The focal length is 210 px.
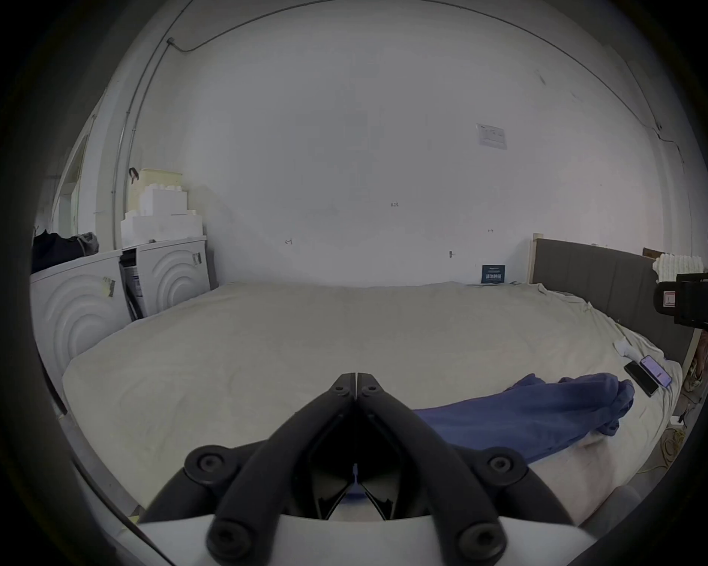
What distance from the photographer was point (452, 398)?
13.51 inches

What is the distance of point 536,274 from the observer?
995 millimetres

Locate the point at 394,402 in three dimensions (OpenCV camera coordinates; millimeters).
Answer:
(17, 51, 81)

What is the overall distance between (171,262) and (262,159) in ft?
2.76

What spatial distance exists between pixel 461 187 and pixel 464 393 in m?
1.15

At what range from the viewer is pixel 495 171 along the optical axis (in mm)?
1018

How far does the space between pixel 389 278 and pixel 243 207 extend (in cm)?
106.2

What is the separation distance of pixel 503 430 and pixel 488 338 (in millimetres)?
377

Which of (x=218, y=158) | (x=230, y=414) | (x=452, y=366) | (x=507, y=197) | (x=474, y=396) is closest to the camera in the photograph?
(x=230, y=414)

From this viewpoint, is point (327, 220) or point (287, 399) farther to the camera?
point (327, 220)

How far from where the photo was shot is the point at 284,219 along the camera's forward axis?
4.031 ft

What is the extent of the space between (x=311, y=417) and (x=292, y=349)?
501 mm

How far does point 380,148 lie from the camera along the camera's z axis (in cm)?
107.3

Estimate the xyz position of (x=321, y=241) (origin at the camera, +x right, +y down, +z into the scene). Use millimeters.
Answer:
(-195, -246, 1239)

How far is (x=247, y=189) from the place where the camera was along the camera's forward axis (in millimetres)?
1204

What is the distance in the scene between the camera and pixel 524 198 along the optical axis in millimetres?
1024

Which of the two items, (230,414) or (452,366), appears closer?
(230,414)

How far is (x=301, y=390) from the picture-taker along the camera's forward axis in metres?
0.39

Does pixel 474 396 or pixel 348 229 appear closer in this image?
pixel 474 396

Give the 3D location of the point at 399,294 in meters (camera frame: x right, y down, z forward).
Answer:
(0.220, 0.053, 1.003)

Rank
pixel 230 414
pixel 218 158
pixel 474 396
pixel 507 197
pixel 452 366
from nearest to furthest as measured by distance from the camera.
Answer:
pixel 230 414 → pixel 474 396 → pixel 452 366 → pixel 507 197 → pixel 218 158

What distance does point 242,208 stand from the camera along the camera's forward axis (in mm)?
1239

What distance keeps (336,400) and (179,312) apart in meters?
1.02
